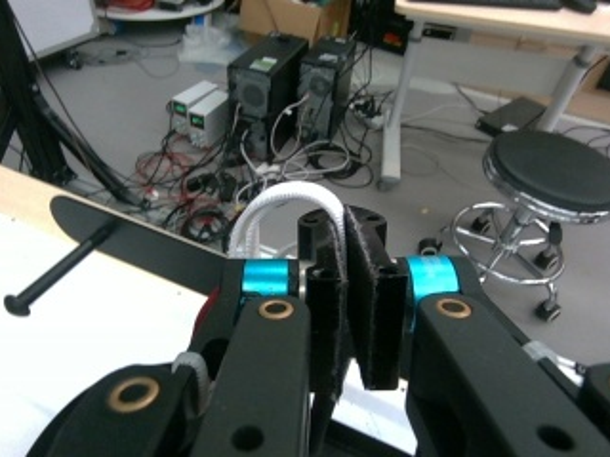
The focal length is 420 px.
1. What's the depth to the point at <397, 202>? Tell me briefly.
The z-distance from the camera to the point at <397, 202> is 151.8 centimeters.
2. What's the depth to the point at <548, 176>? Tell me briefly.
The z-distance from the camera to the point at <548, 176> is 94.8 centimeters.
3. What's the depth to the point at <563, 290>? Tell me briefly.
The z-distance from the camera to the point at <563, 290> is 131.4 centimeters.
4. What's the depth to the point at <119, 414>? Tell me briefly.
The z-distance from the camera to the point at <119, 414> is 5.0 centimeters.
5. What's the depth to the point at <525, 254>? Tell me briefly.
The z-distance from the camera to the point at <525, 254> is 131.3 centimeters.
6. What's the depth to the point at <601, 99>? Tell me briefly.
The z-distance from the camera to the point at <601, 99> is 204.5 centimeters.
